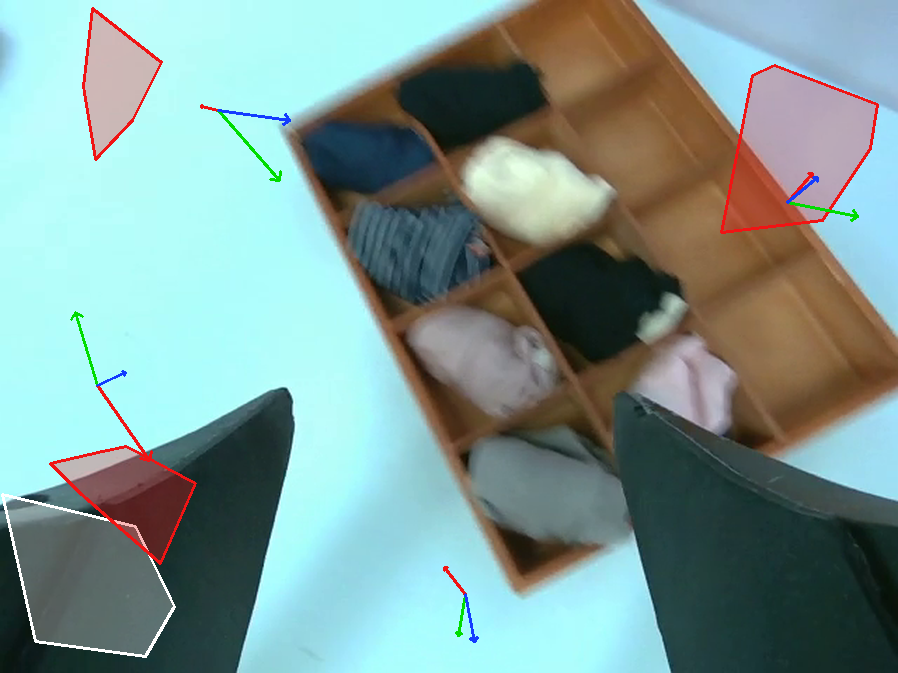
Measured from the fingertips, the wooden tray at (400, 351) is two hundred one millimetres away.
